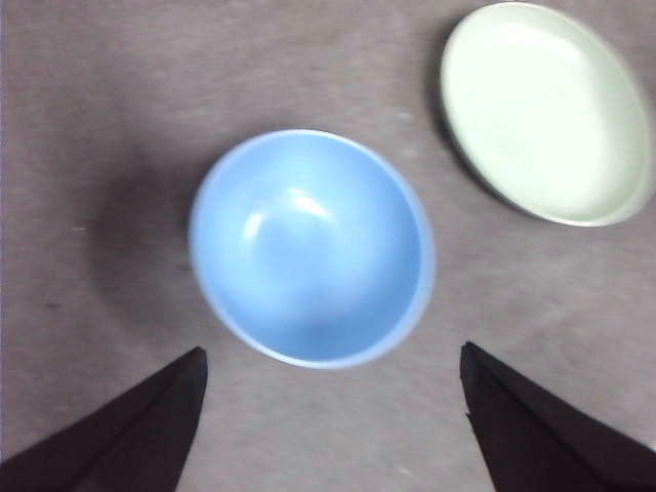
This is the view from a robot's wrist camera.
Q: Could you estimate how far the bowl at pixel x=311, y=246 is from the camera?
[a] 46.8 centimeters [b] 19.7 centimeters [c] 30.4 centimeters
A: c
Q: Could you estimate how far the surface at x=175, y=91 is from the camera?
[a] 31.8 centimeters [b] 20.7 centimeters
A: a
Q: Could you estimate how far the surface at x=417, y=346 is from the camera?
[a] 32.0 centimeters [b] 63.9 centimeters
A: a
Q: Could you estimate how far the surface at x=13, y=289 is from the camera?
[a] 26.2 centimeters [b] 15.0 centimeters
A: a
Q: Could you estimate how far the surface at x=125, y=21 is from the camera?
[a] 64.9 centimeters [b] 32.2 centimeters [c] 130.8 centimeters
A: b
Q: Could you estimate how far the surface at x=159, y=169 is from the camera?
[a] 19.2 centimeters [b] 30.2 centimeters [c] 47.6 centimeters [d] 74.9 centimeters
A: b
